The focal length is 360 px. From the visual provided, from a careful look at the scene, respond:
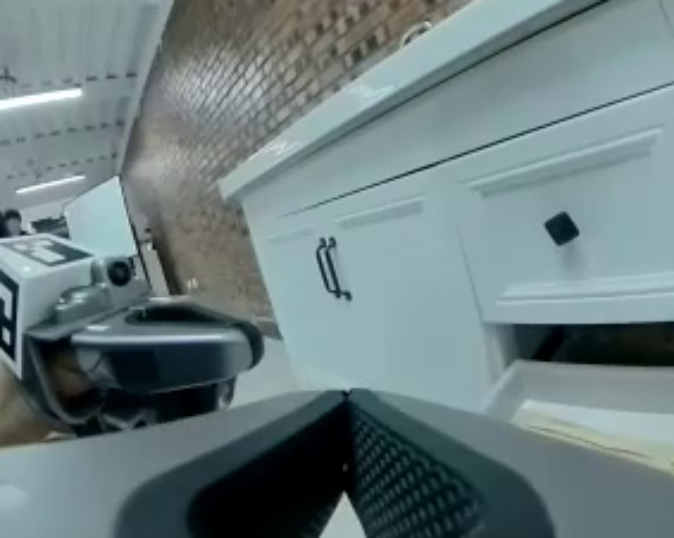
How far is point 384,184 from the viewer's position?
0.522 meters

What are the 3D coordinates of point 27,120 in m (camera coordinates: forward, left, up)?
(3.274, 3.711, 1.635)

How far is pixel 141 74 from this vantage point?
10.341ft

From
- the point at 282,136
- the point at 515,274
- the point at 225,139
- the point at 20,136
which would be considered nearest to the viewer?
the point at 515,274

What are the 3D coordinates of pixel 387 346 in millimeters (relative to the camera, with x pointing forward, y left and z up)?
(648, -89, -141)

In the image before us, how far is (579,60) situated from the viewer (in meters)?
0.269

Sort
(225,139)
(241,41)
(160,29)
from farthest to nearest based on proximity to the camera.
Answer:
(160,29) → (225,139) → (241,41)

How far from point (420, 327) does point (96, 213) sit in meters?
4.200

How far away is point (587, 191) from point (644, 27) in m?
0.167

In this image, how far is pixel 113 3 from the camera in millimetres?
2279

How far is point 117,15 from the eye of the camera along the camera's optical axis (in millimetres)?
2443

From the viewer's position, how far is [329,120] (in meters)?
0.518

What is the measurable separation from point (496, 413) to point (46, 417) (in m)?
0.458

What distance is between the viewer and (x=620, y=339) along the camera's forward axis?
0.696 meters

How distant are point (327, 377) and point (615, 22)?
2.783 feet

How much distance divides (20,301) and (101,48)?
4097 mm

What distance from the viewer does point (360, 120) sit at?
49.6cm

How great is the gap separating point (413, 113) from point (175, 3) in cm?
281.3

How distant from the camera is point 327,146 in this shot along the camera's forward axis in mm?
591

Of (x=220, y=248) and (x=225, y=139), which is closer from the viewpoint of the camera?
(x=225, y=139)

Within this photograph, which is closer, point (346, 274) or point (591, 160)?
point (591, 160)

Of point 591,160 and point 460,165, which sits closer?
point 591,160

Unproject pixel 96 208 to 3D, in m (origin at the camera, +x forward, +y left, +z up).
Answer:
(3.584, 2.708, 0.615)
